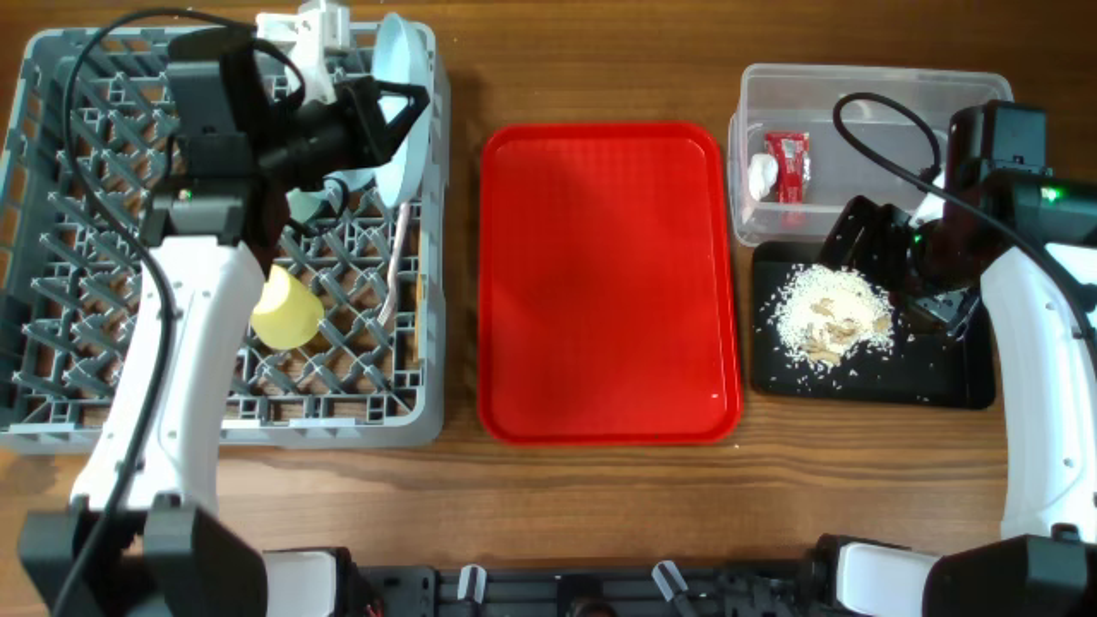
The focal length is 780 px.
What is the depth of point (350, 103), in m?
0.606
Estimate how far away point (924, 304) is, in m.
0.658
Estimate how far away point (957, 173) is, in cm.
57.9
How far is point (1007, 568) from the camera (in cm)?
40.5
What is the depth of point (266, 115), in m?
0.567
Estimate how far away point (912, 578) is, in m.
0.552
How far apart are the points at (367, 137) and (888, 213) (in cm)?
43.7
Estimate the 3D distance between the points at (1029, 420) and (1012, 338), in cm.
5.5
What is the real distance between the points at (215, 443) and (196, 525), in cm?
7.6
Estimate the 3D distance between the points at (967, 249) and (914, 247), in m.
0.091
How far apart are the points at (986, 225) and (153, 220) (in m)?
0.532
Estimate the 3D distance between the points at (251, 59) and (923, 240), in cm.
51.7
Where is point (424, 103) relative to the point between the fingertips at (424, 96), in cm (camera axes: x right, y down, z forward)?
0.1, 0.7, -0.5
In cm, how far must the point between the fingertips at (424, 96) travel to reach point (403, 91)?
2.8
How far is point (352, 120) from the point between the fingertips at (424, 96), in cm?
10.5
